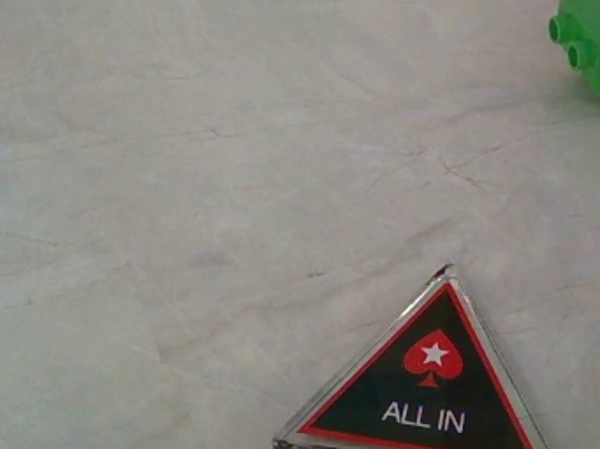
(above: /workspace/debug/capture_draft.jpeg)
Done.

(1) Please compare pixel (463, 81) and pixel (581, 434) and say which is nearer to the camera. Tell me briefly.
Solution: Pixel (581, 434), by the look of it.
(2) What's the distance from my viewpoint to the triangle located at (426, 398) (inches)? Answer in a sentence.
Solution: The depth is 6.5 in.
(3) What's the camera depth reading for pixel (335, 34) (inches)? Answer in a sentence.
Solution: Pixel (335, 34) sits about 11.5 in away.
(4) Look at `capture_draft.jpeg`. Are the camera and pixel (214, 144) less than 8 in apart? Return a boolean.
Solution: false
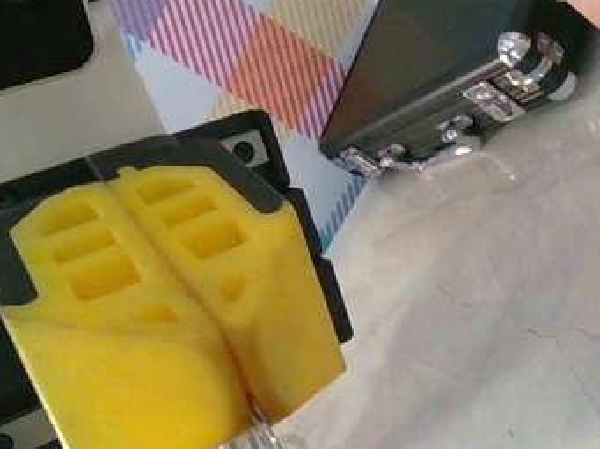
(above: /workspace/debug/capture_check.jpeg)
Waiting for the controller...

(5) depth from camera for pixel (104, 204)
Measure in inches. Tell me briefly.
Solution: 5.2 in from the camera.
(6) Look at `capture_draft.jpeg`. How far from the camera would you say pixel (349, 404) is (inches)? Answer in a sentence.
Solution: It's 6.6 in away.
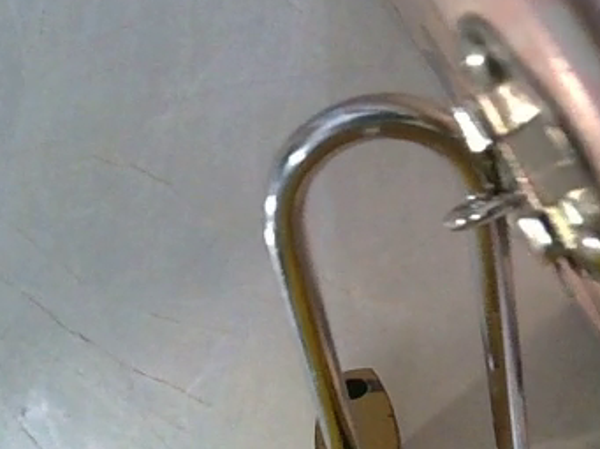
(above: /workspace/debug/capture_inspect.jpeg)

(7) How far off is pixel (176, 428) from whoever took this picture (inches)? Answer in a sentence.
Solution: It's about 5.3 in away.
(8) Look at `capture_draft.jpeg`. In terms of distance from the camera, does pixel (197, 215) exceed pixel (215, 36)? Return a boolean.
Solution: false
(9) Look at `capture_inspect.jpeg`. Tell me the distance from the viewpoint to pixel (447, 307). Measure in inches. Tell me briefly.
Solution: About 4.9 in.
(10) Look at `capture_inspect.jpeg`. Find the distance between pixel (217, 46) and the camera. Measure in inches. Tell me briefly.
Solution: Close to 5.4 in.
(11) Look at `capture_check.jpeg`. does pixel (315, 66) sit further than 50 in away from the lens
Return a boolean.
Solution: false
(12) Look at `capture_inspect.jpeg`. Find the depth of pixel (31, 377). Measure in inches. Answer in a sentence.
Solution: The camera is 5.6 in from pixel (31, 377).
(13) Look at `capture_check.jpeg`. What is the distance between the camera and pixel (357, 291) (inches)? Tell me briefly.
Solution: Around 24.8 in.
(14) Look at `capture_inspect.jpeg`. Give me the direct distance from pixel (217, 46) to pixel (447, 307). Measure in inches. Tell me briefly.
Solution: About 2.6 in.
